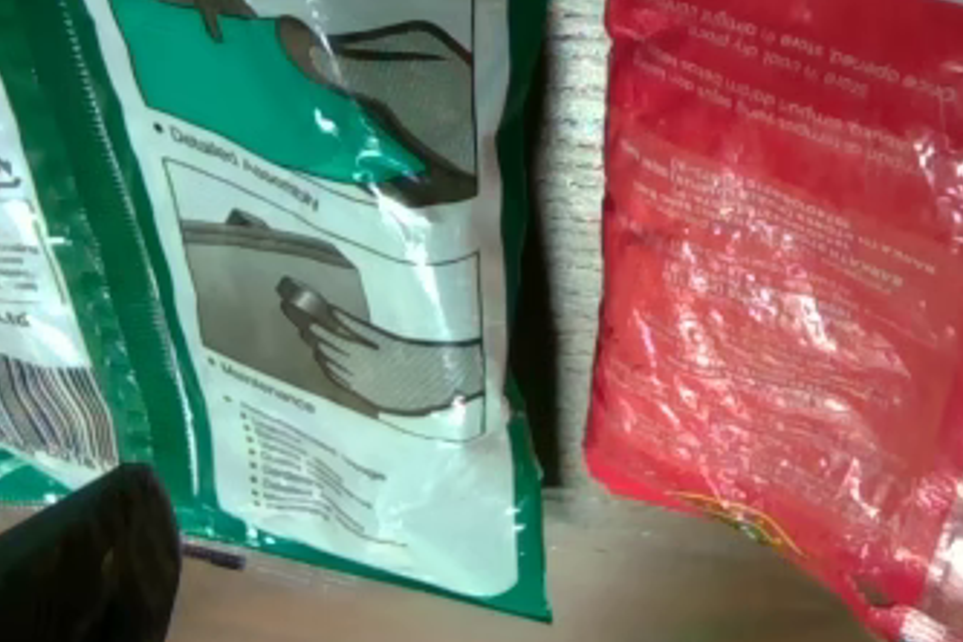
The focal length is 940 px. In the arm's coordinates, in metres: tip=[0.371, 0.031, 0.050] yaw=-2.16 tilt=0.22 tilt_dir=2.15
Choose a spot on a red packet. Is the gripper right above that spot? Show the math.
Red packet: at (866, 305)
Spot straight below the gripper: (649, 298)
Gap right in the image ≈ 0.025 m
Gap up in the image ≈ 0.009 m
Image right, in the arm's axes = (cos(yaw), sin(yaw)) = (cos(-2.16), sin(-2.16)) = (-0.556, -0.831)
Image up, in the arm's axes = (-sin(yaw), cos(yaw)) = (0.831, -0.556)
Move = gap right * image right + gap up * image up = 0.025 * (-0.556, -0.831) + 0.009 * (0.831, -0.556) = (-0.006, -0.026) m
Target = tip + move = (0.371, 0.031) + (-0.006, -0.026) = (0.365, 0.005) m
Distance to move = sqrt((-0.006)^2 + (-0.026)^2) = 0.027 m
Lined up (within 0.02 m)? 0.027 >= 0.02, so no
